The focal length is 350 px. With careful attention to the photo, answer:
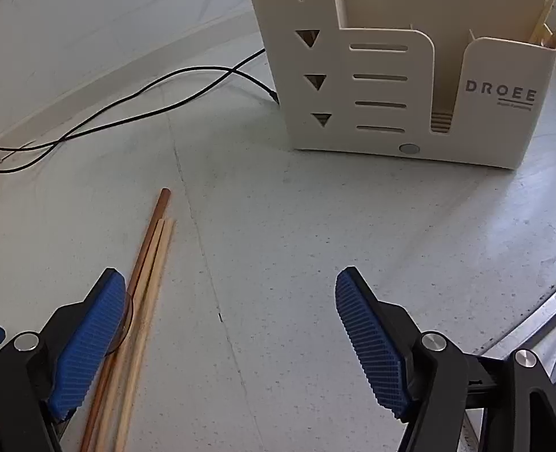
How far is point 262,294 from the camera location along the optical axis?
0.243m

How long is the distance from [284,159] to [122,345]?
20.6 cm

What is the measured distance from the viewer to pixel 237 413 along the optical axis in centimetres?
20.0

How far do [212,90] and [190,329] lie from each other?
0.283 m

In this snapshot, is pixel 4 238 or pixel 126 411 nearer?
pixel 126 411

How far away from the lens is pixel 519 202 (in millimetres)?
234

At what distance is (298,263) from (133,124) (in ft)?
0.918

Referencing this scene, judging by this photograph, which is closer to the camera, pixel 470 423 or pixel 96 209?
pixel 470 423

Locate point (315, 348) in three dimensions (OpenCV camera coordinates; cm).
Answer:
(2.5, 7.9, 21.5)

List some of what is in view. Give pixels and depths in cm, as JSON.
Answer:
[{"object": "cream utensil holder", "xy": [398, 64], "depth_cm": 20.3}]

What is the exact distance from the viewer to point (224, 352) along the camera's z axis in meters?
0.224

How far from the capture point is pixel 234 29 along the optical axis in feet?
1.444

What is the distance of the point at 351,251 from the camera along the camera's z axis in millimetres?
247

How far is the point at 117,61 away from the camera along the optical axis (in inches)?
16.41

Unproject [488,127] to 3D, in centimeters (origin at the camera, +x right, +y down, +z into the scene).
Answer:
(16.0, -6.7, 22.1)

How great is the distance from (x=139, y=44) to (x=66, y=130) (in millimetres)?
165

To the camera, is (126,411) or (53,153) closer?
(126,411)

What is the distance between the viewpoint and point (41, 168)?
1.274 ft
